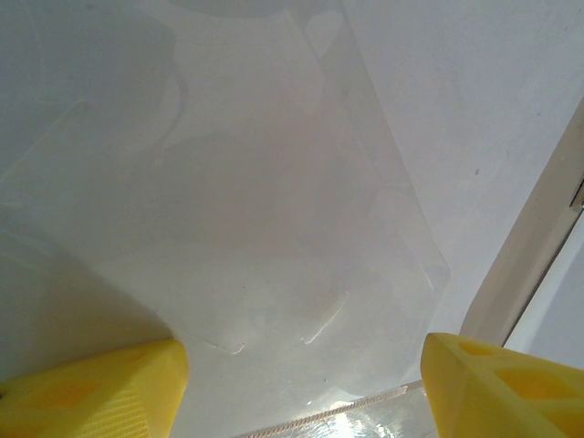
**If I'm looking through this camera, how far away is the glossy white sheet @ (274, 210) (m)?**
~0.088 m

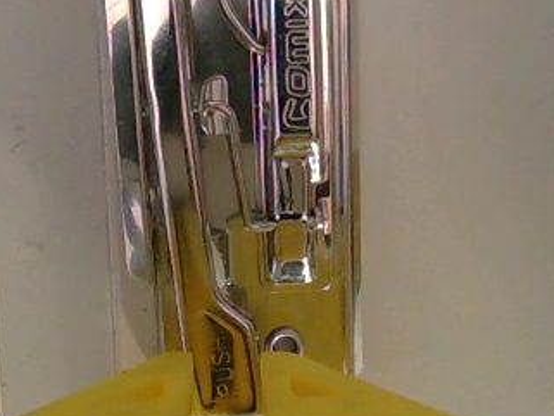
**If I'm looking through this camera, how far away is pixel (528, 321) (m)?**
~0.116 m

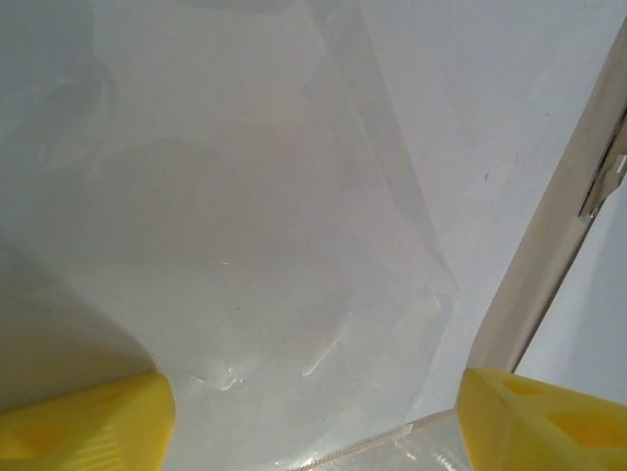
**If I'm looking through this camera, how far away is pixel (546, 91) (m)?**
~0.144 m

